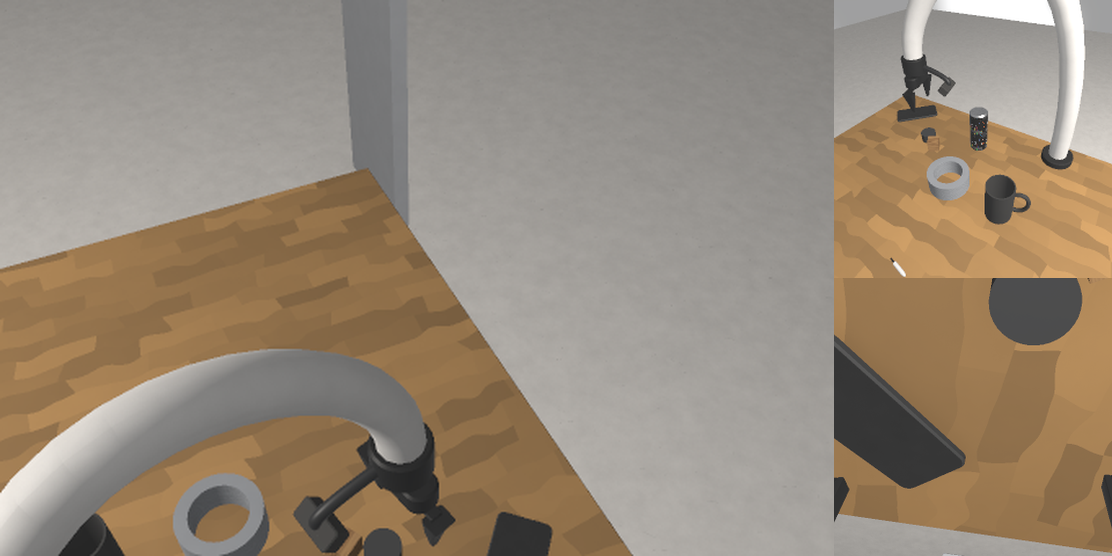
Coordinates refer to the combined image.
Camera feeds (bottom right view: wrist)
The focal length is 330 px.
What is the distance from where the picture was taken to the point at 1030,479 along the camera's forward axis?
0.30 meters

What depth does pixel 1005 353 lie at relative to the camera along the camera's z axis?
0.708ft

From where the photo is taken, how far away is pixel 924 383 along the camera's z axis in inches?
9.48

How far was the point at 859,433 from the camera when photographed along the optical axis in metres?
0.27

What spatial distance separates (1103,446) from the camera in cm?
26.6

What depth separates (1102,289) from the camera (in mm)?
179

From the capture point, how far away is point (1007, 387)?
23.5 cm
